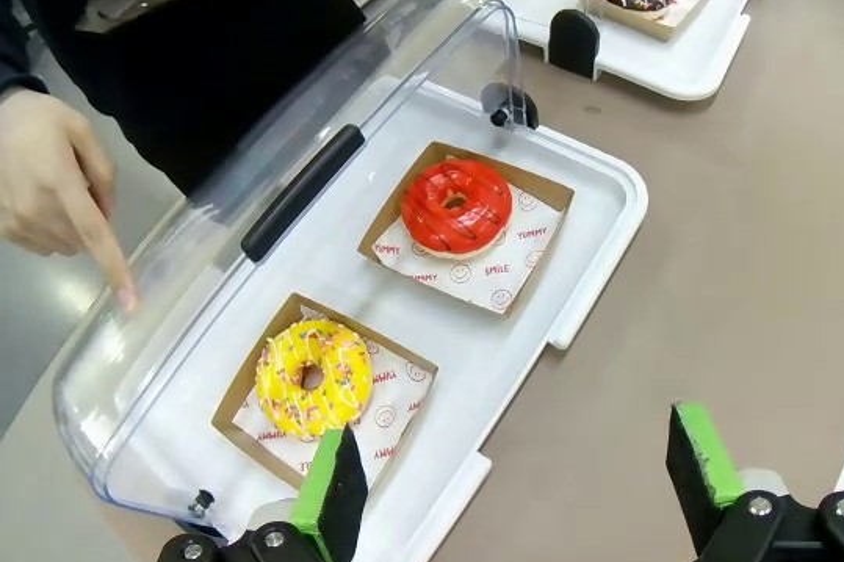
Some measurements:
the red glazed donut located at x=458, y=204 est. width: 3 inches
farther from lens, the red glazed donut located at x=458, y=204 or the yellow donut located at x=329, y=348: The red glazed donut
